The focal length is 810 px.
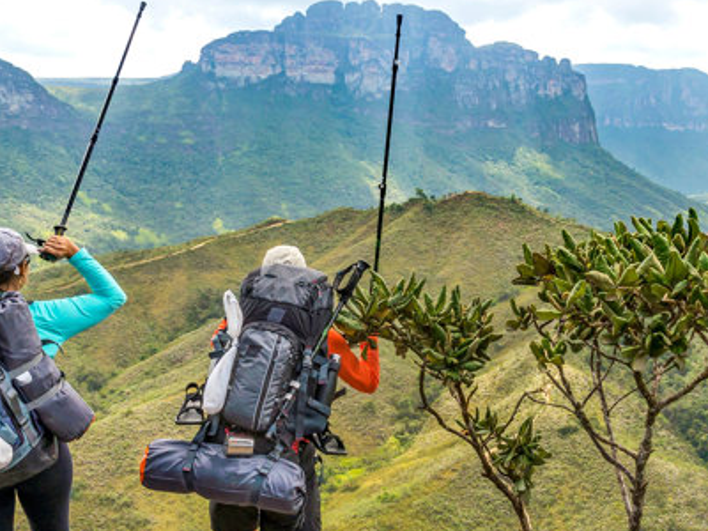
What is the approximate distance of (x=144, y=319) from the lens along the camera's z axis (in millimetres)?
58924

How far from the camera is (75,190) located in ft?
18.1

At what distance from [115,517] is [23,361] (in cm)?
3203

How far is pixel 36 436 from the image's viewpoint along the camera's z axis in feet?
12.4

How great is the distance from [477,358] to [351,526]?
27732 millimetres

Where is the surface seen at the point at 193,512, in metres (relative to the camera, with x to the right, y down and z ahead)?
(-7.08, 10.89, 34.47)

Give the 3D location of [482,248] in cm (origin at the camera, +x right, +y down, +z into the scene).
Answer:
(873, -105, 5671)

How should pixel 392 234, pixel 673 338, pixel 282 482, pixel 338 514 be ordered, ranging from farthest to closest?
pixel 392 234 > pixel 338 514 > pixel 673 338 > pixel 282 482

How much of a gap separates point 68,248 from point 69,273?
246ft

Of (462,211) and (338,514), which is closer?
(338,514)

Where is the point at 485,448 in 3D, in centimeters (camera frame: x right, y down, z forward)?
(91, 129, 565)

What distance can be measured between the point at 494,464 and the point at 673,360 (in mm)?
1429

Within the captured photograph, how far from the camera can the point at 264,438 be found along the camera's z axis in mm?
4053

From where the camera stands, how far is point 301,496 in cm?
394

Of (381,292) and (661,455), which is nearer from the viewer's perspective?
(381,292)

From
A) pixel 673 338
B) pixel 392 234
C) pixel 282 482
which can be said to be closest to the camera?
pixel 282 482

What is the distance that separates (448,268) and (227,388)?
5125 cm

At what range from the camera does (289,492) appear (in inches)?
152

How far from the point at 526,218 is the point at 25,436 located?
5866 cm

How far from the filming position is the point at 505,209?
60933 mm

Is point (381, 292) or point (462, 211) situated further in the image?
point (462, 211)

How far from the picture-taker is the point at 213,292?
62277 mm

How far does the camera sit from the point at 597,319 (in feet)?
16.7
